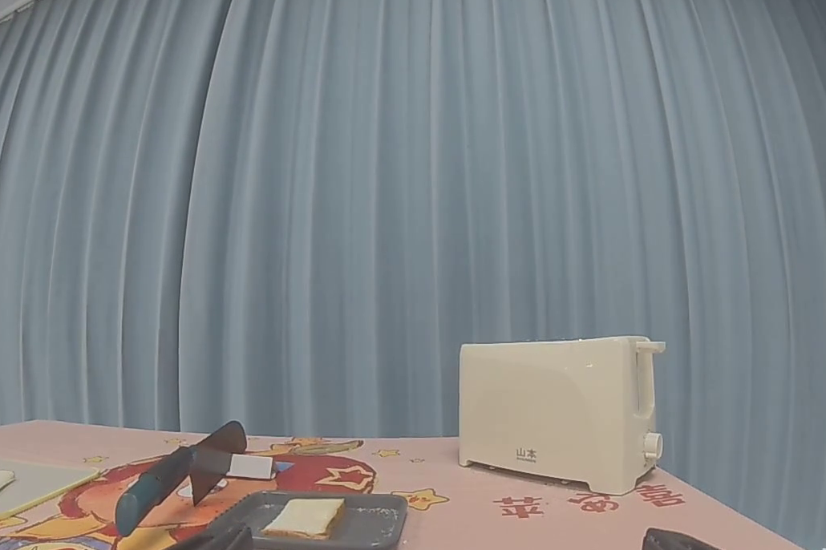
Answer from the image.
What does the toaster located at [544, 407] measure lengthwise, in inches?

9.2 inches, roughly.

